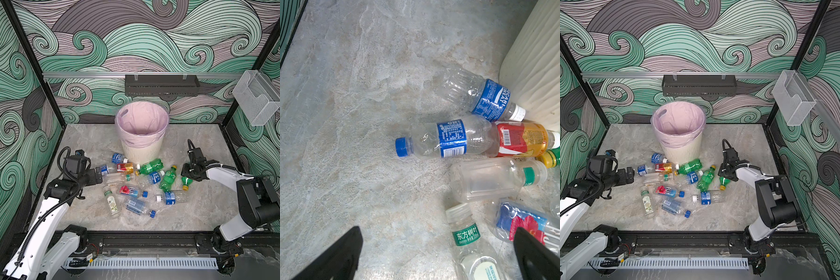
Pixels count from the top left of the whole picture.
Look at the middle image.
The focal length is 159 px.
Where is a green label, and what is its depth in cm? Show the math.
Location: (466, 237)
Opposite edges: (454, 240), (478, 231)
Apparent size = sqrt((478 - 454)**2 + (240 - 231)**2) = 26 px
Actual size ~ 3.9 cm
Distance = focal length * actual size / apparent size = 159 * 3.9 / 26 = 23.9 cm
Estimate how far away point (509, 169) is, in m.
0.247
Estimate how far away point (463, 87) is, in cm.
26.7
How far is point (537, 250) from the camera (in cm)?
7.5
